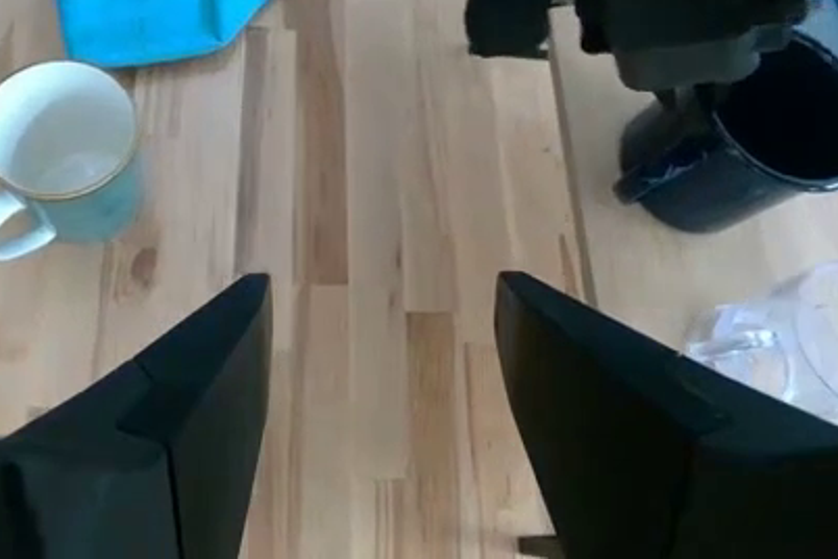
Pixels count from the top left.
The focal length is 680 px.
1. Teleop check — nudging the hand 100 mm forward, would it still be short of the handle near (7, 205)? Return a boolean.
true
2. In which direction and by how much should the end effector translate sideways to align with the handle near (7, 205)?
left 205 mm
3. The black mug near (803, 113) - right of the hand or not? Return a boolean.
true
